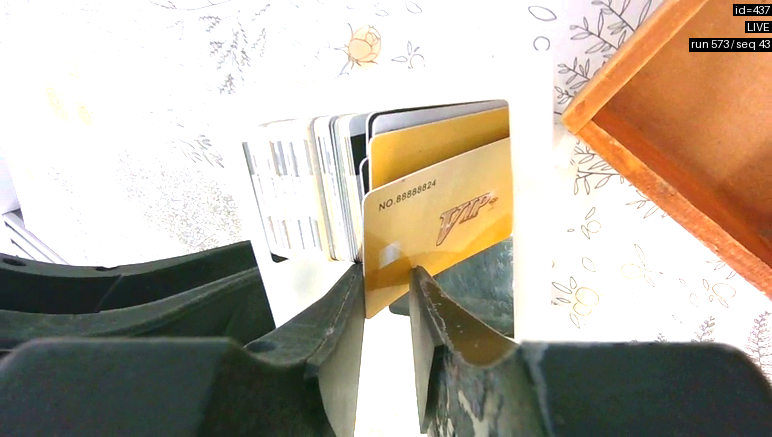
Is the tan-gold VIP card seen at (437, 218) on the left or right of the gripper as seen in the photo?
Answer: Right
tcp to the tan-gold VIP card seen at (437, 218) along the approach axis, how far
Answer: 8 millimeters
